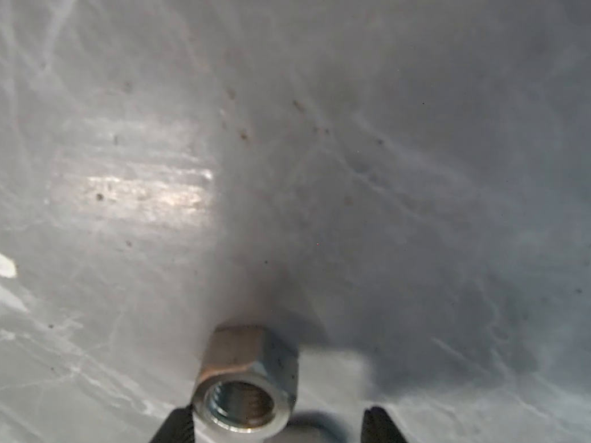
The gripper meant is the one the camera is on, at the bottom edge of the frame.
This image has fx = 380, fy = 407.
Aiming the tool tip at the silver nut at 245,386 without moving forward requires 7 mm left and 8 mm up.
